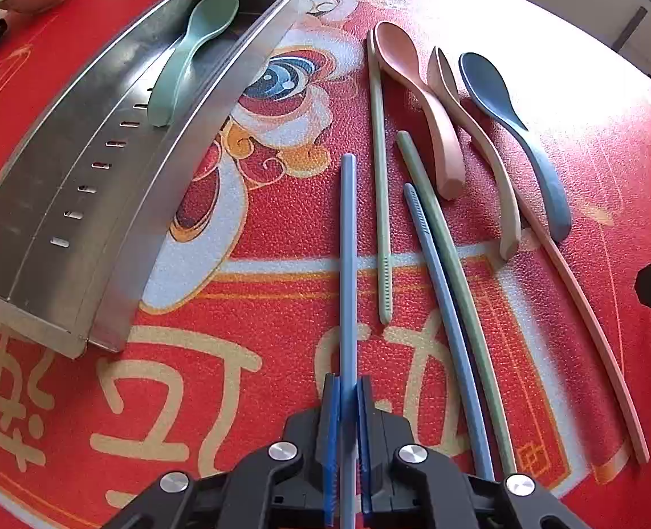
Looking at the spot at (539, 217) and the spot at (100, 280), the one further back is the spot at (539, 217).
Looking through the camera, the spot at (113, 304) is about 4.1 inches away.
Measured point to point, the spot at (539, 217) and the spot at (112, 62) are 10.5 inches apart.
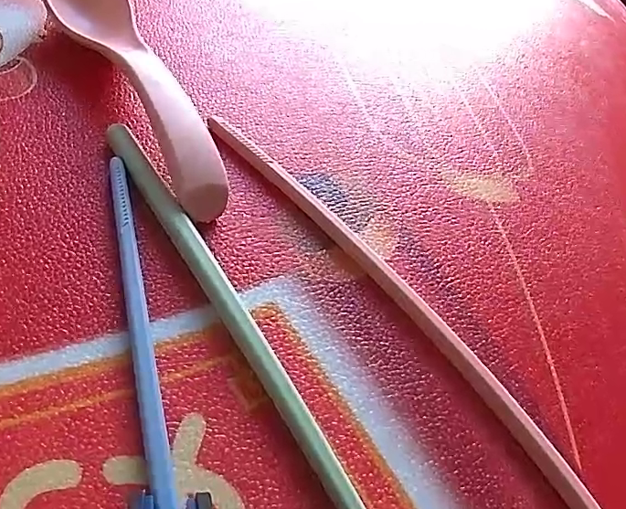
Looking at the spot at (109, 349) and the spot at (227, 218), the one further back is the spot at (227, 218).
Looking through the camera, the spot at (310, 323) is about 6.3 inches away.
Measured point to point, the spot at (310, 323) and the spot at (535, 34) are 12.7 inches apart.
